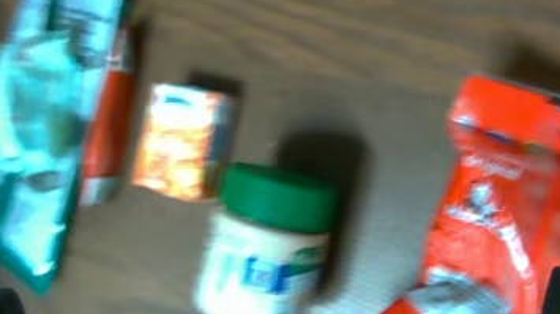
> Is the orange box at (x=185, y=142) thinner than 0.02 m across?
No.
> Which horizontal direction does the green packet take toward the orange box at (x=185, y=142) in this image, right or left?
Right.
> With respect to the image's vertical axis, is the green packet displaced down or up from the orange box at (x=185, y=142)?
Up.
